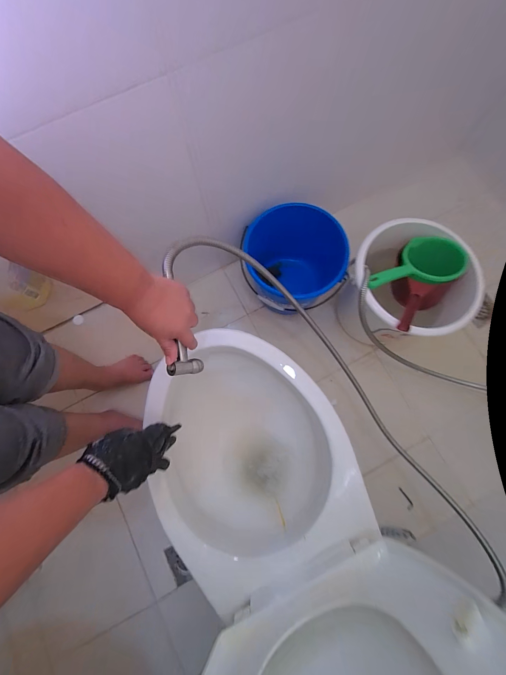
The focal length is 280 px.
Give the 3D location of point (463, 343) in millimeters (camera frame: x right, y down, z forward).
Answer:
(589, 16, 782)

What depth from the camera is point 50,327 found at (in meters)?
0.905

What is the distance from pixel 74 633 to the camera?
758 millimetres

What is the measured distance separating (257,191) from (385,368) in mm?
644

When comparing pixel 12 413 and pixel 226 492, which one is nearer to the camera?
pixel 12 413

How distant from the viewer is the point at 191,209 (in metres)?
0.703

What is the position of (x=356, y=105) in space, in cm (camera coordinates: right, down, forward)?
(28.1, -63.2, 76.2)

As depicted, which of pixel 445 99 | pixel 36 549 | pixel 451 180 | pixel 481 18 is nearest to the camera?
pixel 36 549

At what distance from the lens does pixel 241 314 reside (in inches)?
36.62

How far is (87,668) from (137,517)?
1.234 feet

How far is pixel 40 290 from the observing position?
2.853 feet

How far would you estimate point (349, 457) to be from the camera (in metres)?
0.485

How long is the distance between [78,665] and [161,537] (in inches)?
13.99

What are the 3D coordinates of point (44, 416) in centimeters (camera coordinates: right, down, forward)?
(-40.7, 15.4, 54.7)

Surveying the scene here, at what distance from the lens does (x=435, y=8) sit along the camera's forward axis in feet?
1.671

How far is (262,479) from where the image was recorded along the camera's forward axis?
0.606 meters

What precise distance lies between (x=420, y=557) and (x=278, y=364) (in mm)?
327

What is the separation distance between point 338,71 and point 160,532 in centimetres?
128.0

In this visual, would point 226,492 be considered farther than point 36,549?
Yes

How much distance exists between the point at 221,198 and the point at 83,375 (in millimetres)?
586

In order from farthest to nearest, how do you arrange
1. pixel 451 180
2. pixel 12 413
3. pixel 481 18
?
pixel 451 180, pixel 481 18, pixel 12 413

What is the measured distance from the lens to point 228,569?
451 mm

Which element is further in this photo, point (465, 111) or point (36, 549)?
point (465, 111)
